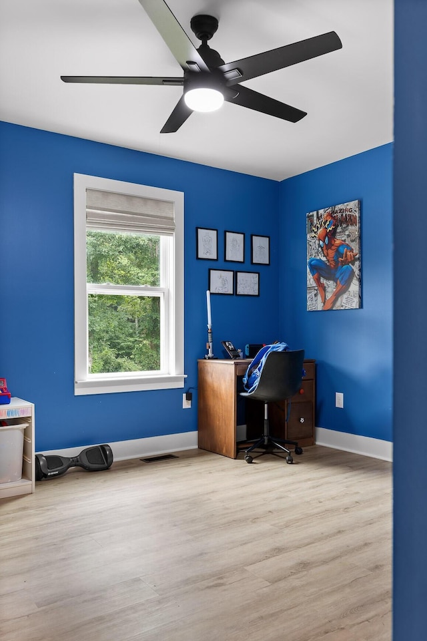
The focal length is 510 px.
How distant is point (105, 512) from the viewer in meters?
2.89

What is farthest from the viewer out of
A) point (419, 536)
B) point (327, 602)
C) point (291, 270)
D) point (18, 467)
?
point (291, 270)

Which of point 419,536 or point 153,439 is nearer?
point 419,536

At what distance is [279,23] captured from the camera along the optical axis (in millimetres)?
2486

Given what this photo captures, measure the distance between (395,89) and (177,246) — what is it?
3.93m

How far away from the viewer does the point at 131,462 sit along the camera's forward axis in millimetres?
4027

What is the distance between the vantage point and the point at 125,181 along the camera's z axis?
420 cm

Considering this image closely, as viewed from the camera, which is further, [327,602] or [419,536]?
[327,602]

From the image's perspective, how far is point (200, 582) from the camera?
208 centimetres

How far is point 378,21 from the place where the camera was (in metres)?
2.42

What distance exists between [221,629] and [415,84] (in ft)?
5.85

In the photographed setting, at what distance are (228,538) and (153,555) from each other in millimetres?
396

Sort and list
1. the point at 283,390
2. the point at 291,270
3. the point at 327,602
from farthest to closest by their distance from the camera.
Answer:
1. the point at 291,270
2. the point at 283,390
3. the point at 327,602

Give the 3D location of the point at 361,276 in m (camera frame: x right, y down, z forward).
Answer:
(1.25, -0.37, 4.29)

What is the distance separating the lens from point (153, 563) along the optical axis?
7.39 ft

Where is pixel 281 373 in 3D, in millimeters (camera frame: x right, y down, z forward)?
(512, 401, 3863)

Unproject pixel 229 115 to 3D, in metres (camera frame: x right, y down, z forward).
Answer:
(0.11, -1.42, 3.54)

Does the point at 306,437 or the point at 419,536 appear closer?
the point at 419,536

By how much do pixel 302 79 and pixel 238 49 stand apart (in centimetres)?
50

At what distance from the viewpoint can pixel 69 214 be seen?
3.91m

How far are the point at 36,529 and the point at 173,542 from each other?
742mm

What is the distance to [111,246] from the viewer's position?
419 centimetres

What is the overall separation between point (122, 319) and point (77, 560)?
88.9 inches
